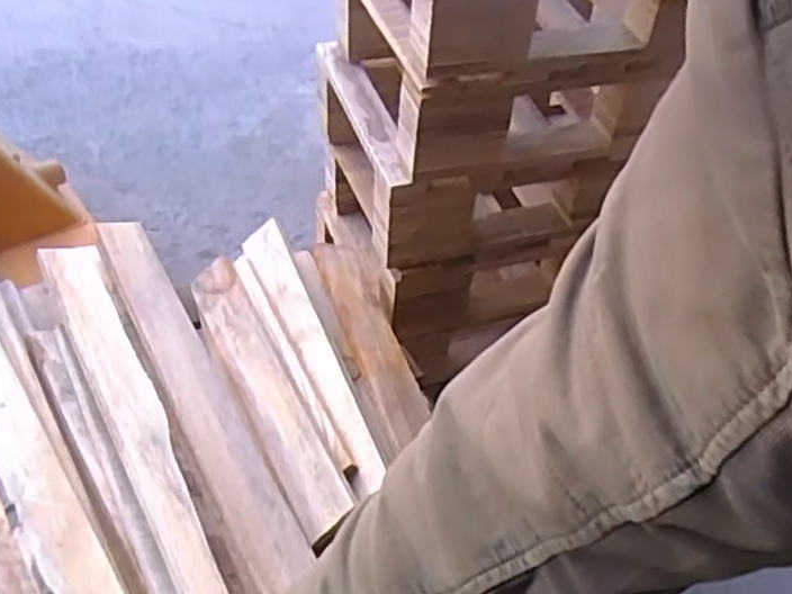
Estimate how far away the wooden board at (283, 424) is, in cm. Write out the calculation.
Edges: (203, 271), (337, 530)
Real span ≈ 33.0 cm
Span in pixels = √((337 − 203)² + (530 − 271)²) = 292 px
Focal length ≈ 810 px
Distance from the camera = focal length × real span ÷ span in pixels = 810 × 33.0 ÷ 292 = 91.5 cm
